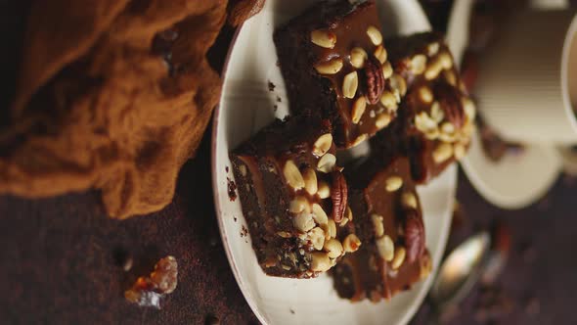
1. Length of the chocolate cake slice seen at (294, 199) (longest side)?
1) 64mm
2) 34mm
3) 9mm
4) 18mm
1)
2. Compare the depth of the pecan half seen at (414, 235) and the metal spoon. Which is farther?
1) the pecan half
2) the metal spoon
2)
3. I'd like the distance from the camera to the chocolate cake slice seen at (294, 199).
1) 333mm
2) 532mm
1)
